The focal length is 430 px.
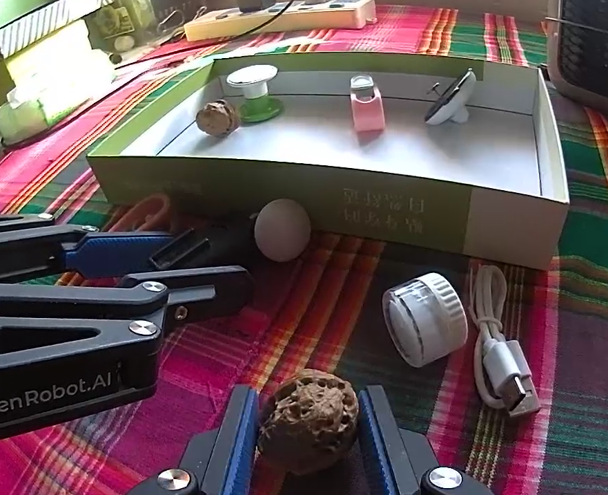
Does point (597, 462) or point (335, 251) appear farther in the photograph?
point (335, 251)

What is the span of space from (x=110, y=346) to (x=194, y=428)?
0.062m

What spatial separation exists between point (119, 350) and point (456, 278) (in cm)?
12.8

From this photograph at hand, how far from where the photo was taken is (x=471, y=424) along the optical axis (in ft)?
0.388

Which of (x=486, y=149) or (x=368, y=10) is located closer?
(x=486, y=149)

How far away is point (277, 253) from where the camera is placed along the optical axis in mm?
173

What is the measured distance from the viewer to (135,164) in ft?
0.678

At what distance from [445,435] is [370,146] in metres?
0.168

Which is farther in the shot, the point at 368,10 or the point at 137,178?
the point at 368,10

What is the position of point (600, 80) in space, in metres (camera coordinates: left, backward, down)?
(-0.208, -0.231, -0.124)

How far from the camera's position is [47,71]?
39.8 centimetres

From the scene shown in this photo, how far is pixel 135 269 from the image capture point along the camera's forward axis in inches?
6.71

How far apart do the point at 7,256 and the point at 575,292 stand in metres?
0.221

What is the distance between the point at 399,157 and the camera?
0.747 ft

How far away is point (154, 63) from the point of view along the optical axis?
48.5 centimetres

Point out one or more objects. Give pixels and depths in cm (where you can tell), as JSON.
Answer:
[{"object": "cream power strip", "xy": [287, 21], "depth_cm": 47.3}, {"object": "walnut", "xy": [308, 421], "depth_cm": 10.0}, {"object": "coiled white cable", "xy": [500, 352]}, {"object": "white ridged cap", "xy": [424, 318], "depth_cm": 12.4}]

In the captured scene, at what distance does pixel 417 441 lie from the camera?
0.089 metres

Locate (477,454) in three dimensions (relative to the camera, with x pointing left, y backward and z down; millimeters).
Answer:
(-53, -111, 62)
